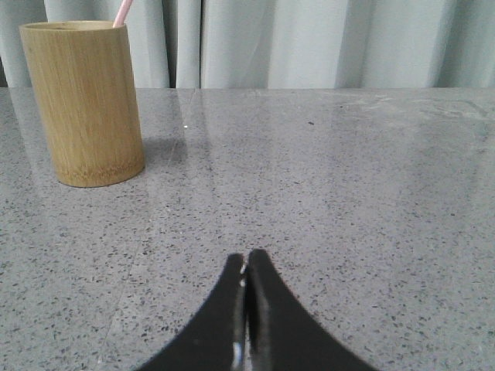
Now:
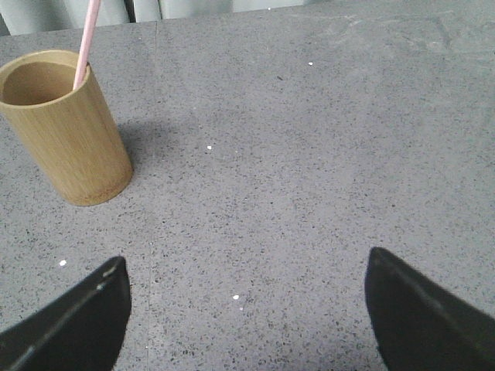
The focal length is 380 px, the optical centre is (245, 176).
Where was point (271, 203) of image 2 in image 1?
[299, 201]
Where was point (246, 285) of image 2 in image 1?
hidden
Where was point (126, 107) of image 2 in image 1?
[151, 129]
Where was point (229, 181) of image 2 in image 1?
[250, 182]
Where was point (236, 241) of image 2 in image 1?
[253, 228]
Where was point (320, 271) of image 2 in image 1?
[364, 263]
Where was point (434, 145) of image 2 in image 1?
[491, 174]
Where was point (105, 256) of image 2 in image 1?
[88, 227]
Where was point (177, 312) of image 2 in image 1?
[164, 285]
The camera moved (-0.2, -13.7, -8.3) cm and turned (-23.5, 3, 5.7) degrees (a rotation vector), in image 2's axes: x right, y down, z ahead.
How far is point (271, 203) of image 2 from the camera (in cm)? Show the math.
Same point in image 1: (299, 201)
Lens distortion: small
Without the rotation = (299, 201) rotated by (23.5, -3, -5.7) degrees = (276, 35)
Disparity in y = 35 - 203 = -168 px
Pixels from centre = 35 - 176 = -141 px
Depth = (focal length · move down - pixels from centre · move ahead) / disparity = (380 · (-13.7) - (-141) · (-8.3)) / (-168) = (-5206 - 1170.3) / (-168) = -6376.3 / (-168) = 38.0 cm
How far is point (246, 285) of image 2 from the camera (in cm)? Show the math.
Same point in image 1: hidden, so can't triangulate
Depth by eye ≈ 32.6 cm
